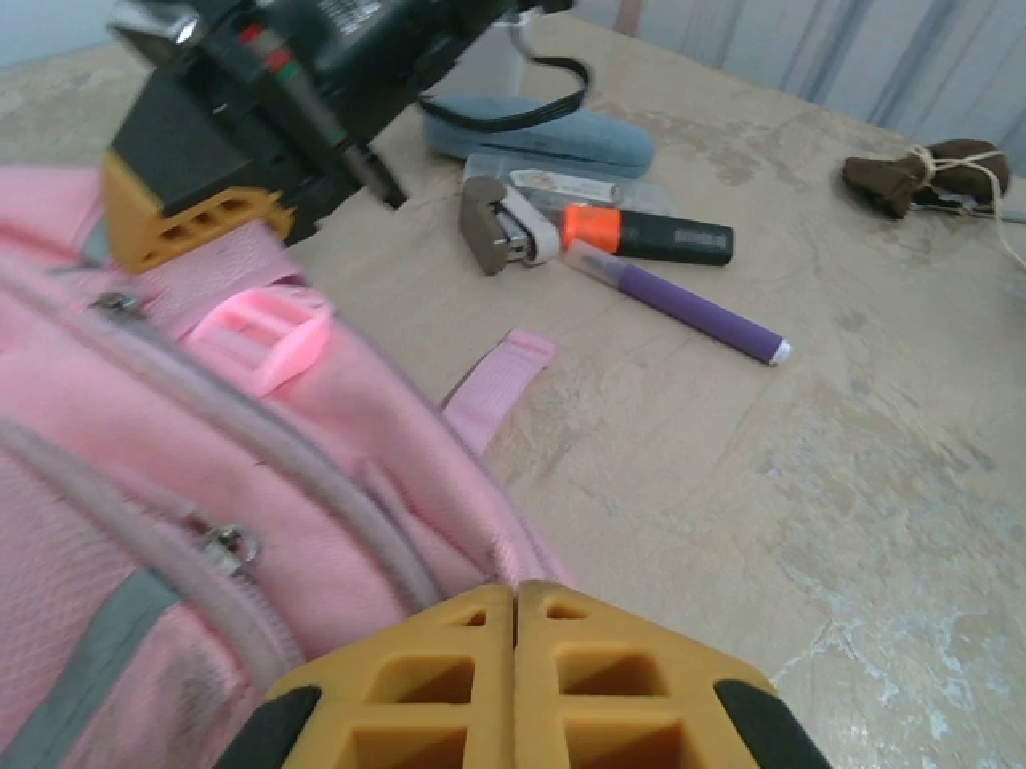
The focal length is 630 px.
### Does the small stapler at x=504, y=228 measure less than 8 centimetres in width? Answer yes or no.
Yes.

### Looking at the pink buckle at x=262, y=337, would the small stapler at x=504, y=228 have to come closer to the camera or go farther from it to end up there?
closer

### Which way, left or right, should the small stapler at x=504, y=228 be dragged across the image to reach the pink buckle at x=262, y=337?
left

